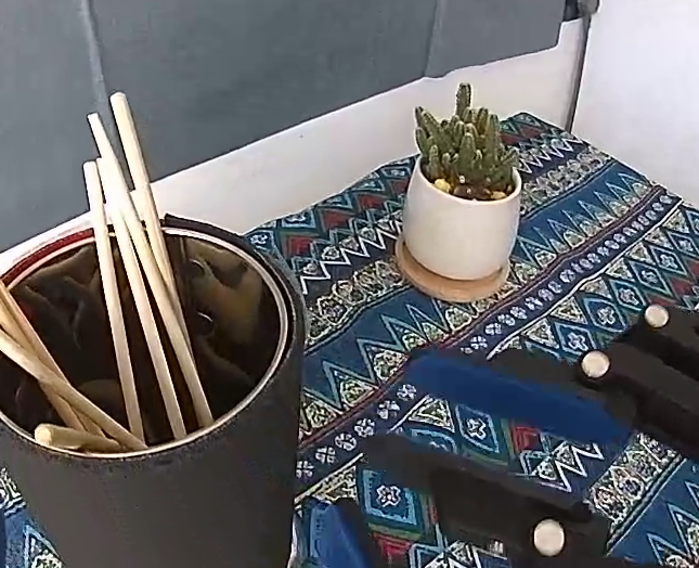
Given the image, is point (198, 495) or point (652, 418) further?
point (198, 495)

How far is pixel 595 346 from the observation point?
0.43 m

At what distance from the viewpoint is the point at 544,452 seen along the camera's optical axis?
1.178ft

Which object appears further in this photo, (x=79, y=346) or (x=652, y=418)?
(x=79, y=346)

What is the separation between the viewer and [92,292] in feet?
0.75

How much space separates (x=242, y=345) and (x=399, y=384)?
16.3 cm

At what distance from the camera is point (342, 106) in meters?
0.61

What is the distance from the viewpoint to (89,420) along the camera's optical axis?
0.650 ft

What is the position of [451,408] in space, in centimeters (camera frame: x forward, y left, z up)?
(37.3, -6.0, -6.8)

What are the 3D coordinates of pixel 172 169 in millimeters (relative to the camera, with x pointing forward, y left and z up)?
(515, 138, 92)

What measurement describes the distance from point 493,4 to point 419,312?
415mm

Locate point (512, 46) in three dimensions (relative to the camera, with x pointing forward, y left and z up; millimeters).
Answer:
(735, -202, 273)

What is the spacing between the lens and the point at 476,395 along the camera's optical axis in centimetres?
16.9

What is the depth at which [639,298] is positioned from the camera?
1.533 ft

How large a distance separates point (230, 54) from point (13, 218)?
0.21m

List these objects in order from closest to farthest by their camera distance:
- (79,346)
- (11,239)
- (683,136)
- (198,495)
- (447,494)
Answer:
1. (447,494)
2. (198,495)
3. (79,346)
4. (11,239)
5. (683,136)

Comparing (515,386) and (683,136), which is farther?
(683,136)

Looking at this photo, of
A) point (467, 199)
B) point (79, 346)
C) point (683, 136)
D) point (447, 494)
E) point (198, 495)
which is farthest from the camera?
point (683, 136)

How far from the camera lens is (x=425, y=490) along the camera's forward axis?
155mm

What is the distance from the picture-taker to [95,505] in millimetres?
169

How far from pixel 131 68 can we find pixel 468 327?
288 millimetres

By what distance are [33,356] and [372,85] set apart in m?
0.50
